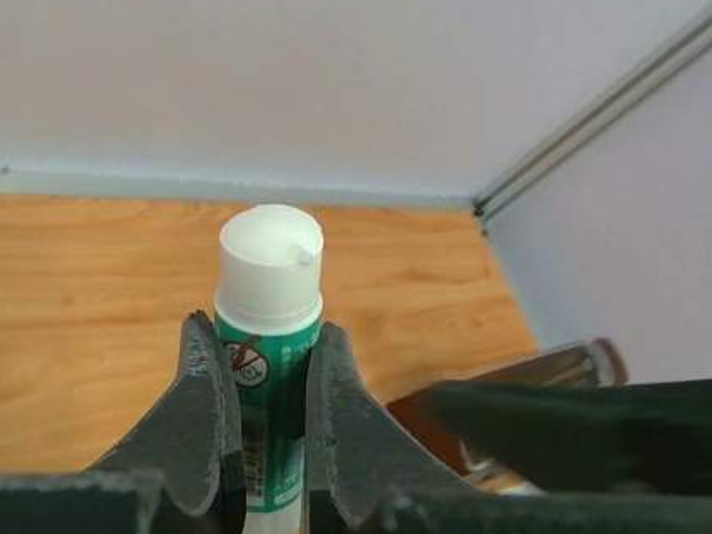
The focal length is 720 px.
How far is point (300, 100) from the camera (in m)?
0.656
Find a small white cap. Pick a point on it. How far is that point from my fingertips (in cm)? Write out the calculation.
Where the fingertips would meet: at (278, 339), depth ~ 14.9 cm
Small white cap: at (270, 238), depth ~ 12.2 cm
Forward = object depth - fingertip depth = 12.2 - 14.9 = -2.7 cm
Right of the fingertips ~ -0.1 cm
Down from the fingertips ~ -2.0 cm
Total distance = sqrt(forward**2 + right**2 + down**2) = sqrt((-2.7)**2 + (-0.1)**2 + (-2.0)**2) = 3.4 cm
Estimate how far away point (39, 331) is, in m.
0.530
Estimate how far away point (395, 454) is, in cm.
8.4
